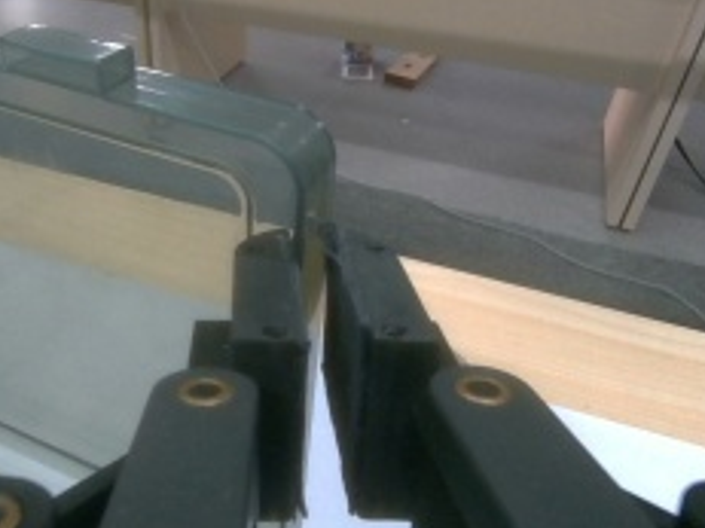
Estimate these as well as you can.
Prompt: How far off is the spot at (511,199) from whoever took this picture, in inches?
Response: 65.9 inches

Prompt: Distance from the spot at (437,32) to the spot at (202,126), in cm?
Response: 148.0 centimeters

